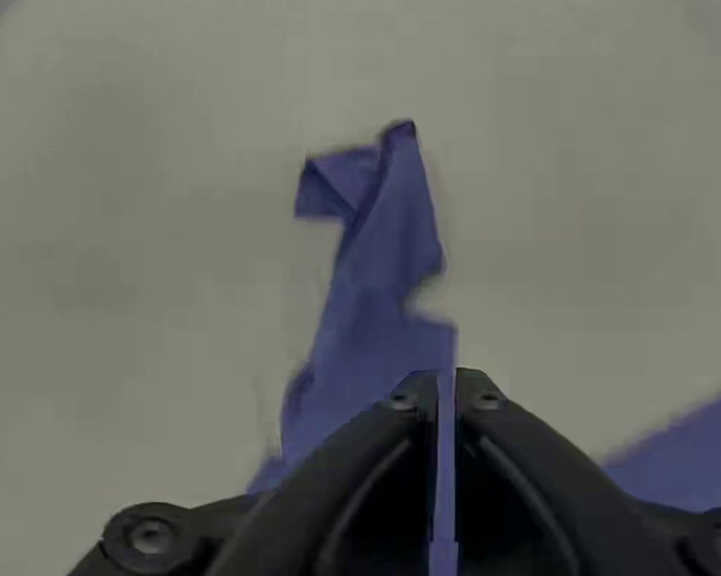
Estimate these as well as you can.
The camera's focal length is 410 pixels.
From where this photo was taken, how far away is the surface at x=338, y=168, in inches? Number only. 13.1
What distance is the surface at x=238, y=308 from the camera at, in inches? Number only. 11.5
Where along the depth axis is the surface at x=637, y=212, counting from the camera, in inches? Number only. 12.2
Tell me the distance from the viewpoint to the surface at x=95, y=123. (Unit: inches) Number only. 14.3
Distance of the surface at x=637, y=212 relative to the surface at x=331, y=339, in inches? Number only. 11.4
